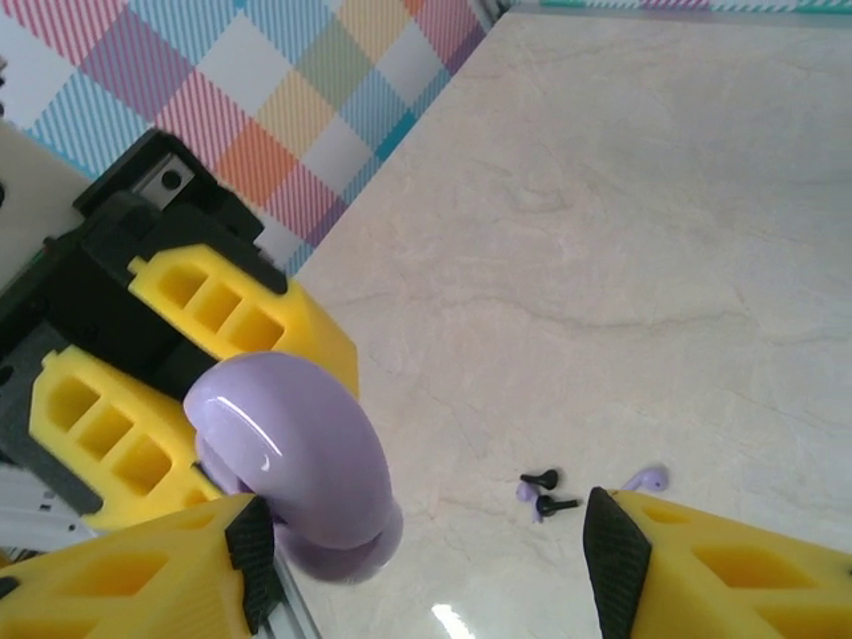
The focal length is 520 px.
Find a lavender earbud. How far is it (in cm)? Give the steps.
Pixel: (652, 478)
Endpoints: (631, 478), (668, 478)
Span in pixels = 668 - 631 = 37 px
True span ≈ 2.5 cm
Depth = focal length × true span / span in pixels = 520 × 2.5 / 37 = 35.1 cm
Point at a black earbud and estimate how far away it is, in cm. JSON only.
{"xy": [549, 478], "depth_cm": 40.9}
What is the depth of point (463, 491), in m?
0.455
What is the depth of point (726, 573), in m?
0.069
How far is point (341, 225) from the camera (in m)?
0.748
